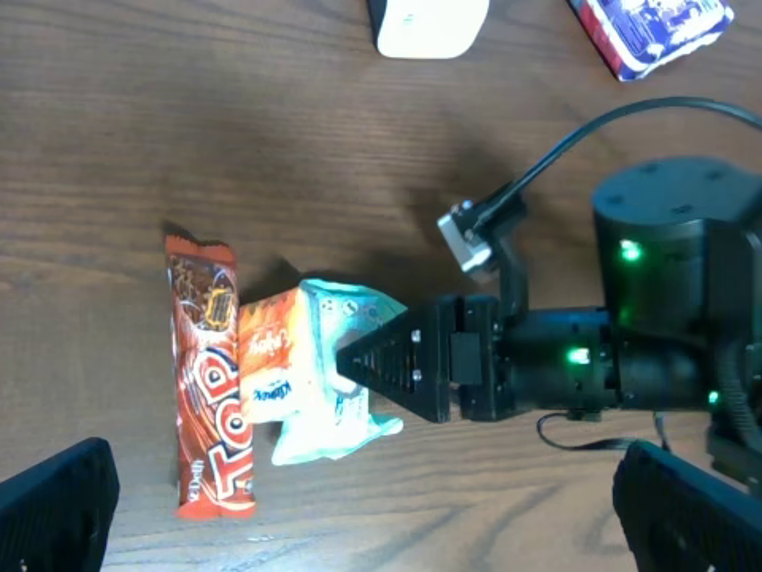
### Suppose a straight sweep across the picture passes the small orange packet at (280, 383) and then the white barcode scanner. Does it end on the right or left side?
right

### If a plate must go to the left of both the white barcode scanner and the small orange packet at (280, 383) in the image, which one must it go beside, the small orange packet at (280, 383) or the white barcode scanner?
the small orange packet

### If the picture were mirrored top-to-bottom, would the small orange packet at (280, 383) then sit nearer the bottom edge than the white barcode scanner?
no

